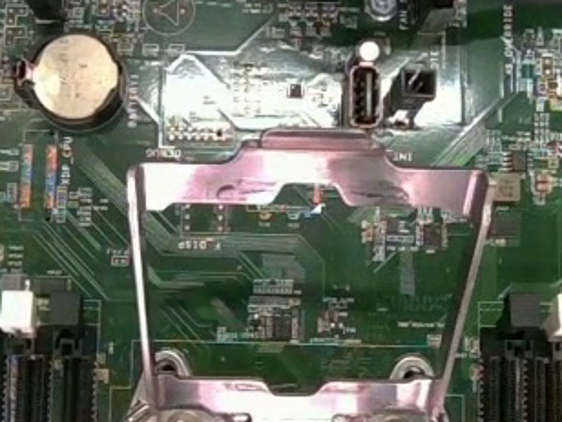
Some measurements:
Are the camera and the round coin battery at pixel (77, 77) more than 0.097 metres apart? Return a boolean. True
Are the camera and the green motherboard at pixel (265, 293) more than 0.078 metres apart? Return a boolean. True
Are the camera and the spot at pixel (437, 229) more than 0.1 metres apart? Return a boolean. True
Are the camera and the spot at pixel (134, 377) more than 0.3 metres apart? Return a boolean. False
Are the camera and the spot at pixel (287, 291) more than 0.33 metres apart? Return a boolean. False
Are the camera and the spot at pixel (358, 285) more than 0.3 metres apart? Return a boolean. False
